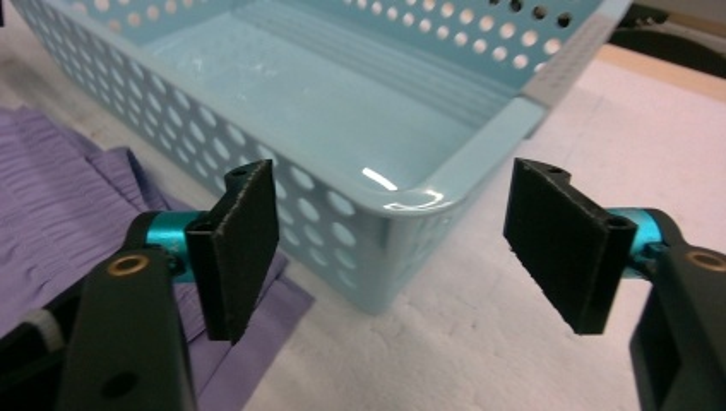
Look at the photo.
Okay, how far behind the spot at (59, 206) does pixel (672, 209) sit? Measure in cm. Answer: 5.1 centimetres.
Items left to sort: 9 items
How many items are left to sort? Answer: 9 items
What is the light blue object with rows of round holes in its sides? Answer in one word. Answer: Basket
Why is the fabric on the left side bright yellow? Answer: The fabric on the left is purple, not yellow.
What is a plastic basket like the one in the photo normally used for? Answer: Holding and carrying things
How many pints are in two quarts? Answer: There are four pints in two quarts.
